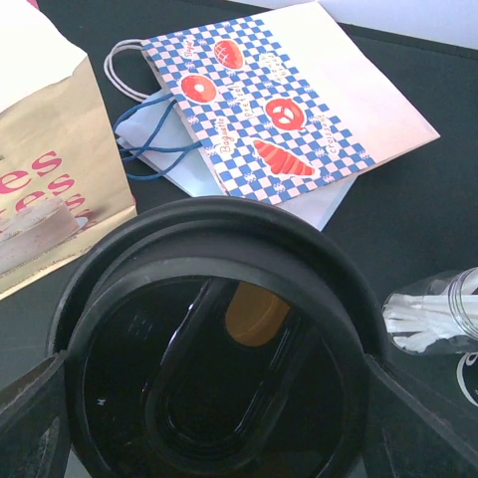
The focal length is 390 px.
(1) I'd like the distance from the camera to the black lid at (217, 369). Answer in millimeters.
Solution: 92
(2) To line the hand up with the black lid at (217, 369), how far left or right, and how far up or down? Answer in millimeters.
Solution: 1 to the right / 4 up
